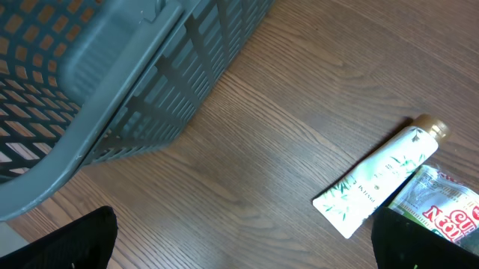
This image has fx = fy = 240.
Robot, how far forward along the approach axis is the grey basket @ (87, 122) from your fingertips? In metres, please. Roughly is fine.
0.05 metres
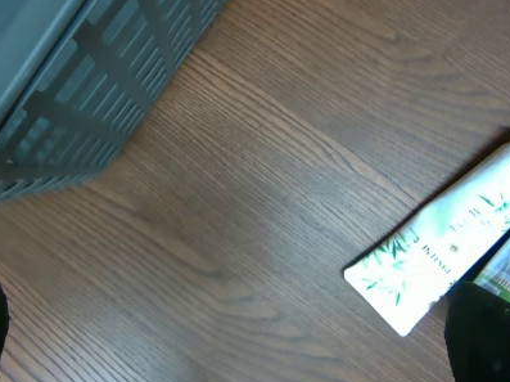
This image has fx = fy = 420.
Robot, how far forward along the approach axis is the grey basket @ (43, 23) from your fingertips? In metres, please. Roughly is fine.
0.07 metres
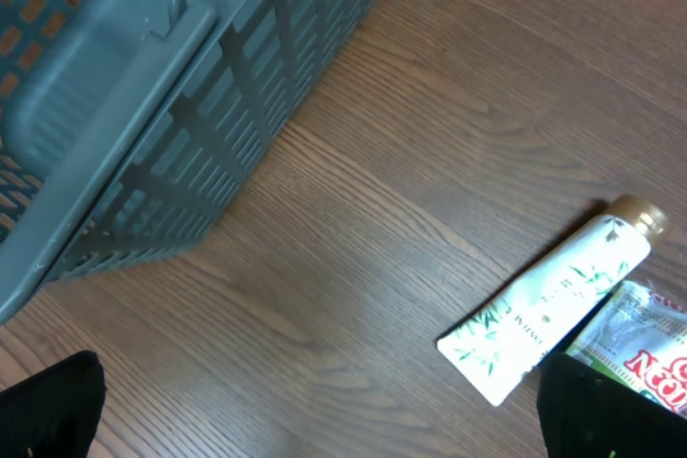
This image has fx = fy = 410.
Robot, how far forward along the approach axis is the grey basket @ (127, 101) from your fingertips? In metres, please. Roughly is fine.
0.07 metres
